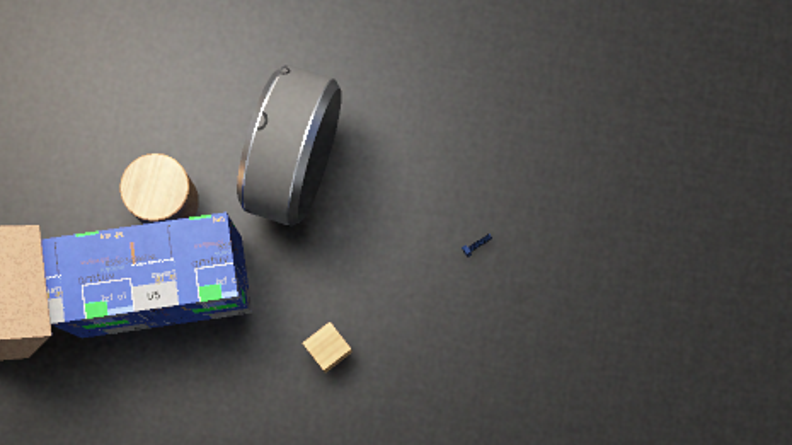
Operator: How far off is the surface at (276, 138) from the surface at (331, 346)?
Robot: 12.3 centimetres
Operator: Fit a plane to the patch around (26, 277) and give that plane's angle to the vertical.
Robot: 64 degrees
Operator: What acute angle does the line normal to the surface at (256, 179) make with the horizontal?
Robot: 44 degrees
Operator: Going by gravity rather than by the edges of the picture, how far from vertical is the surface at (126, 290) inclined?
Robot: 90 degrees
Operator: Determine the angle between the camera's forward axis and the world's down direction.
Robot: 13 degrees
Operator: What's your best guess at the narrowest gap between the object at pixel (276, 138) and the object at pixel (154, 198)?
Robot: 3.0 centimetres
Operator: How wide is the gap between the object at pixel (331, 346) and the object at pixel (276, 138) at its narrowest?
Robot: 5.8 centimetres
